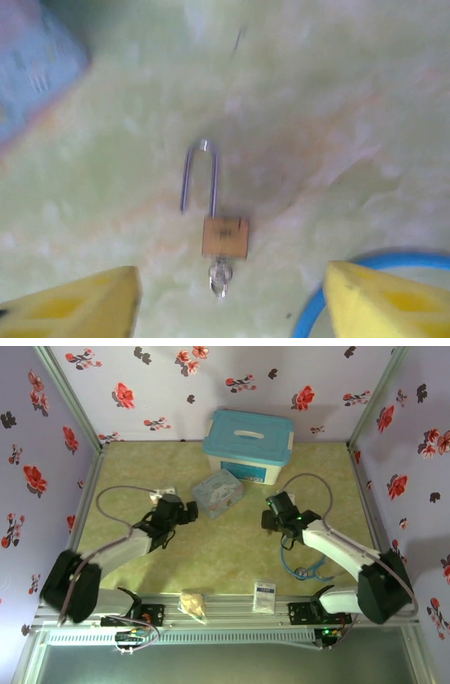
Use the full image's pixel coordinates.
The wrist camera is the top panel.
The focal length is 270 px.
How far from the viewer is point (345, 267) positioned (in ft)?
0.274

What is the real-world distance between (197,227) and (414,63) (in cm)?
19.9

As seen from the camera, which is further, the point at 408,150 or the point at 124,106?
the point at 124,106

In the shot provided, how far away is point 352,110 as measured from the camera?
7.76 inches

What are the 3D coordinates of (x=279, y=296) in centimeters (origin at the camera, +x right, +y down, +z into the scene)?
(3.5, 8.3, 18.0)

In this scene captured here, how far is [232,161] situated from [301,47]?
0.338 ft

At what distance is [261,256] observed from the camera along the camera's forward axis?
185mm

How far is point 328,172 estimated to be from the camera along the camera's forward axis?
19.1 centimetres

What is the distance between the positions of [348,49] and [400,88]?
0.158ft

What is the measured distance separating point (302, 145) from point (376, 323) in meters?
0.144

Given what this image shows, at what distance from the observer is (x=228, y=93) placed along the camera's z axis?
0.207m

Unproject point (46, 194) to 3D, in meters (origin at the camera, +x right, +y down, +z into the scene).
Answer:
(-0.137, 0.019, 0.206)

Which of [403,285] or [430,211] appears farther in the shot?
[430,211]

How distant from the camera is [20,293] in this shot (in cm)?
19.5

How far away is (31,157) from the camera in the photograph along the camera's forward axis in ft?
0.697

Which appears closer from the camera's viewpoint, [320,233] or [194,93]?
[320,233]

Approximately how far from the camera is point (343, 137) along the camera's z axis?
0.194m
